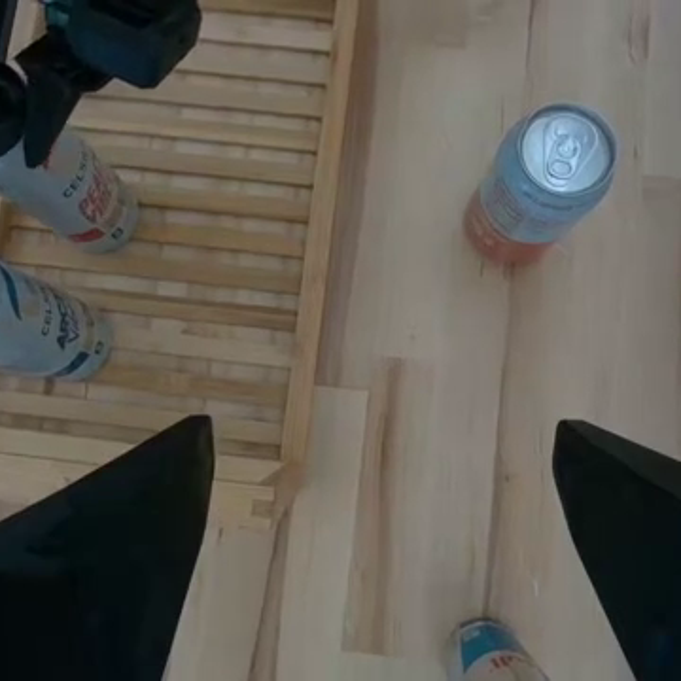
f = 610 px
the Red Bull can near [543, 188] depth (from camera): 33 centimetres
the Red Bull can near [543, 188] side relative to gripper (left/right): right
